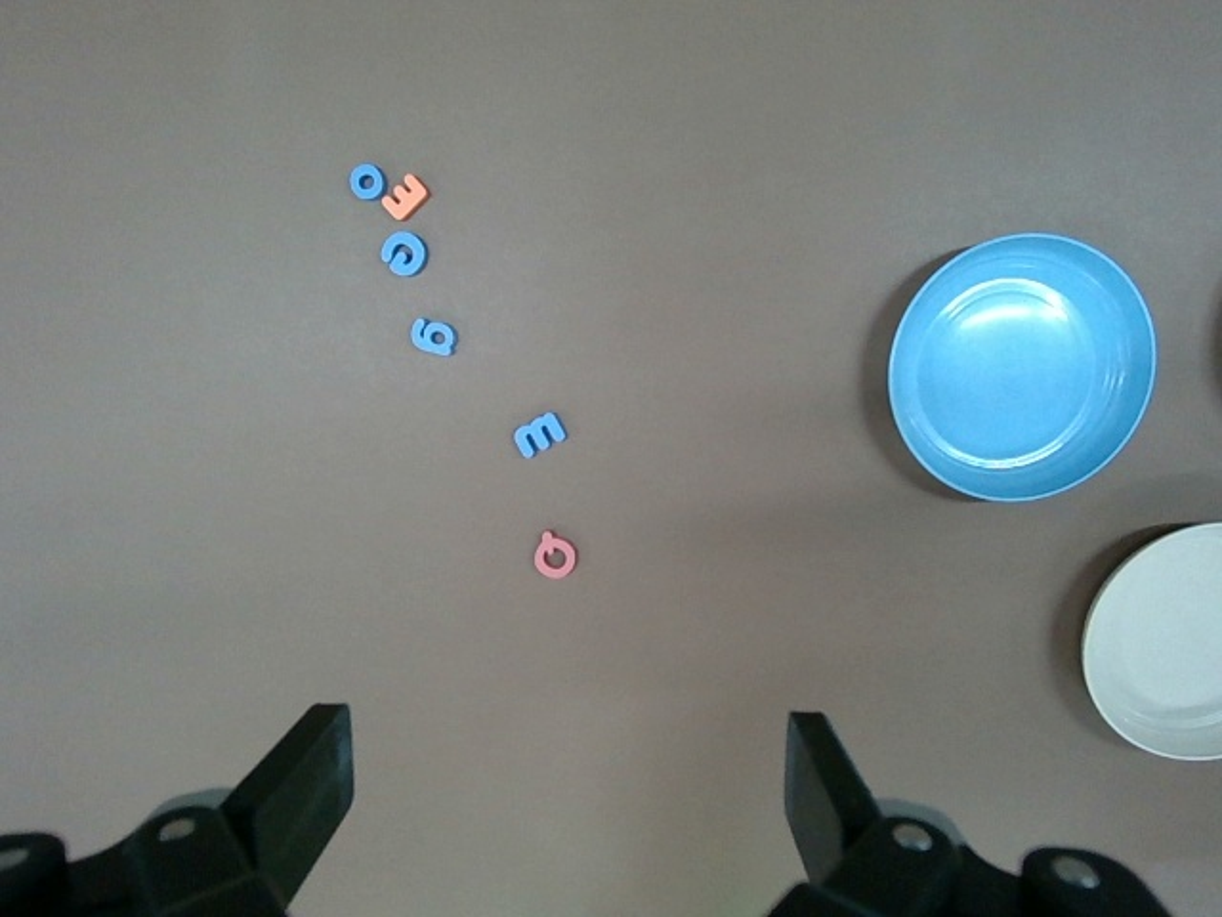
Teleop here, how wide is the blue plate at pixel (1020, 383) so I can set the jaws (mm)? About 194 mm.
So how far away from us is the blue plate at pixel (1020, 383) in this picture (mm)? About 563 mm.
